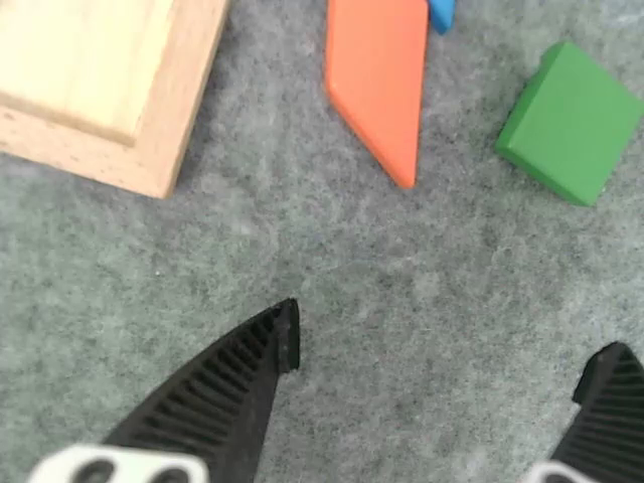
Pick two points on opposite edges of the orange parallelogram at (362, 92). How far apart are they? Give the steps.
Real size ≈ 2.6 cm
Edges: (327, 92), (422, 94)
Size in the image = √((422 - 327)² + (94 - 92)²) = 95 px
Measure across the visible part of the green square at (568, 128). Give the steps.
Real size ≈ 3.6 cm
Edges: (538, 180), (603, 69)
Size in the image = √((603 - 538)² + (180 - 69)²) = 129 px
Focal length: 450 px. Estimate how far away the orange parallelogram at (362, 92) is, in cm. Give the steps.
Distance = focal length · real size / size in the image = 450 · 2.6 / 95 = 12.3 cm
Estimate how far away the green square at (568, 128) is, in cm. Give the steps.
Distance = focal length · real size / size in the image = 450 · 3.6 / 129 = 12.6 cm
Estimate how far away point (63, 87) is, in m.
0.11
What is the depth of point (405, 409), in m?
0.14
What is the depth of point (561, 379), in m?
0.16
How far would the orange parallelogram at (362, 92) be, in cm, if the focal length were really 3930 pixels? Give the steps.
Distance = focal length · real size / size in the image = 3930 · 2.6 / 95 = 107.6 cm
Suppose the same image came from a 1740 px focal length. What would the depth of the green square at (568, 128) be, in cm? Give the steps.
Distance = focal length · real size / size in the image = 1740 · 3.6 / 129 = 48.6 cm
